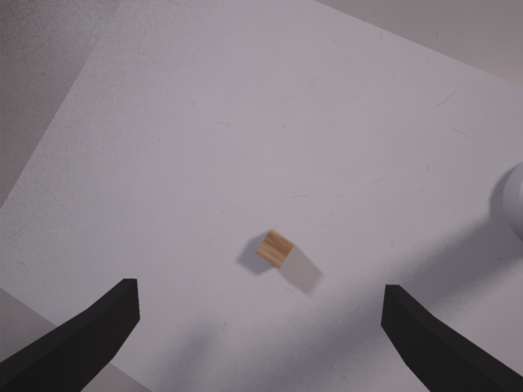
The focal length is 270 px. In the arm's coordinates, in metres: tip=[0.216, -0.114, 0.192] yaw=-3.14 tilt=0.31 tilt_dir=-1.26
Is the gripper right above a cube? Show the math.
Cube: at (274, 248)
Where the gripper would land: (273, 264)
Offset right in the image ≈ 0.001 m
Offset up in the image ≈ 0.013 m
Image right, in the arm's axes = (cos(yaw), sin(yaw)) = (cos(-3.14), sin(-3.14)) = (-1.000, -0.002)
Image up, in the arm's axes = (-sin(yaw), cos(yaw)) = (0.002, -1.000)
Move = offset right · image right + offset up · image up = 0.001 · (-1.000, -0.002) + 0.013 · (0.002, -1.000) = (-0.001, -0.013) m
New position = tip + move = (0.216, -0.114) + (-0.001, -0.013) = (0.215, -0.127) m
Distance to move = √((-0.001)² + (-0.013)²) = 0.013 m
Lined up (within 0.02 m)? 0.013 < 0.02, so yes
